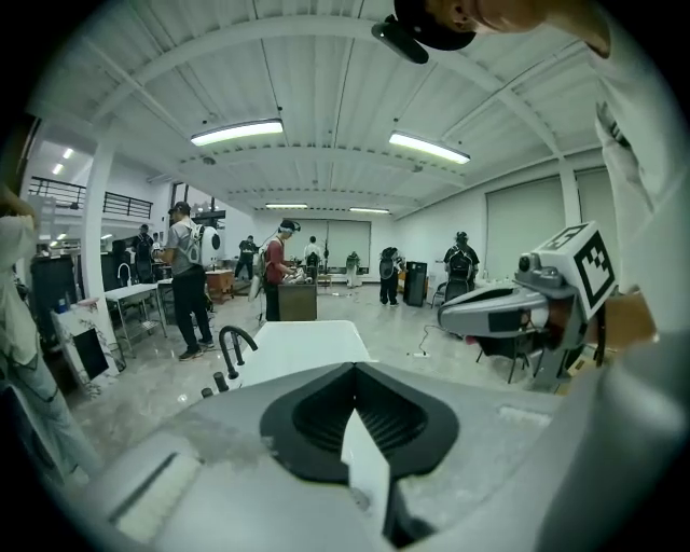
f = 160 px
- depth reading for the surface at x=323, y=181: 3.35 metres
- distance the black faucet at pixel x=236, y=347 to the surface at x=358, y=139: 2.72 metres
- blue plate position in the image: No blue plate visible
